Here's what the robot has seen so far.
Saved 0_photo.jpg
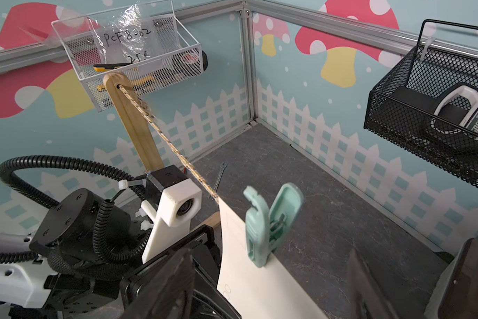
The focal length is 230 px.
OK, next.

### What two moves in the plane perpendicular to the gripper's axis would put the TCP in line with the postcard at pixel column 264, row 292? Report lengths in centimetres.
left: 0.4, down: 8.1

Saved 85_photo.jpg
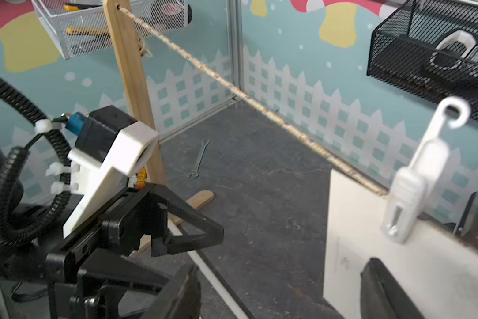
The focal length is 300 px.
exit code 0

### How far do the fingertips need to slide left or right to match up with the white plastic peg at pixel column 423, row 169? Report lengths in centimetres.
right: 7.2

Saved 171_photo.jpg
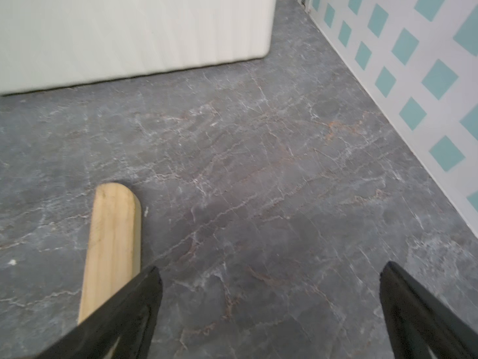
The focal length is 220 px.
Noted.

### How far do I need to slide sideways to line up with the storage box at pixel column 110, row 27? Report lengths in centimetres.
left: 15.1

